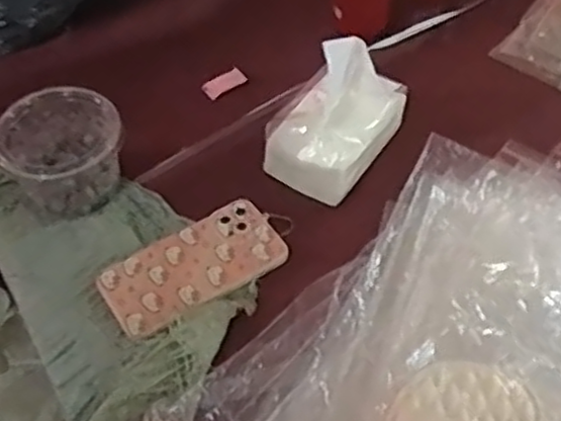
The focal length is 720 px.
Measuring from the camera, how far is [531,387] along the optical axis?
543 mm

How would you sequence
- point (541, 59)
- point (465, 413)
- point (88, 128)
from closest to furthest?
point (465, 413) → point (88, 128) → point (541, 59)

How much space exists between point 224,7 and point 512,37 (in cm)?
33.5

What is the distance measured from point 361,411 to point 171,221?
0.814 feet

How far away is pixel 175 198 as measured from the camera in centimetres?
71.4

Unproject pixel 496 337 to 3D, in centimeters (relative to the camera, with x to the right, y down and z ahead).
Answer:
(16.7, 9.8, 55.8)

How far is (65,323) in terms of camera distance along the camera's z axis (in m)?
0.610

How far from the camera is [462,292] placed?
57.1 cm

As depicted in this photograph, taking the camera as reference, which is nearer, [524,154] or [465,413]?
[465,413]

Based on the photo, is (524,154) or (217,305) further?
(524,154)

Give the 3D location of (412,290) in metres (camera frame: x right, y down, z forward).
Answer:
(0.108, 0.066, 0.589)

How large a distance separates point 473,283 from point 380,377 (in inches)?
4.22

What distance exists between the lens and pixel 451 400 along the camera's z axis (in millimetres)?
539

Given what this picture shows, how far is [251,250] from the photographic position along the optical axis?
64.5 centimetres

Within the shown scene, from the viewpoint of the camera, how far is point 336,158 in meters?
0.647

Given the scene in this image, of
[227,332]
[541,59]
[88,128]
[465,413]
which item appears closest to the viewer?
[465,413]

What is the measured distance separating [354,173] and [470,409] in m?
0.237

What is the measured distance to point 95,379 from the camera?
1.900 ft

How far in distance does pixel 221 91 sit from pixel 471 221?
318 mm

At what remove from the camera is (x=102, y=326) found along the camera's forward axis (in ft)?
1.995

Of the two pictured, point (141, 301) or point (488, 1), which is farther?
point (488, 1)

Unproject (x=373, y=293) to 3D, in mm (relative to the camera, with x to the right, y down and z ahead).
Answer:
(78, 70, 604)

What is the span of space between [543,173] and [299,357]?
298 mm
